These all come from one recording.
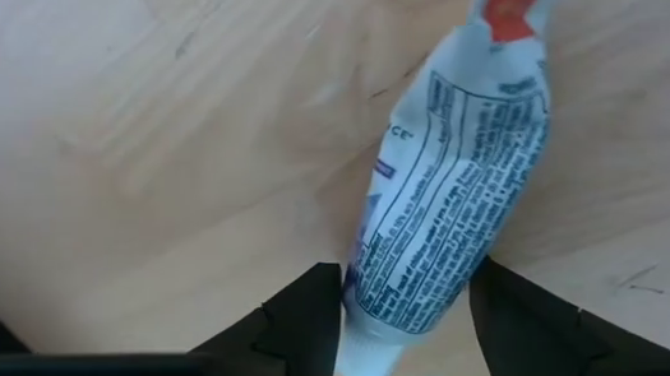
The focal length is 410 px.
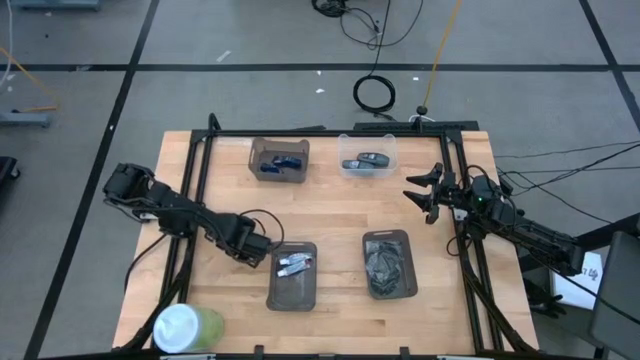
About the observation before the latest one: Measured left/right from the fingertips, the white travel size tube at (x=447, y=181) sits 0.2 inches to the right.
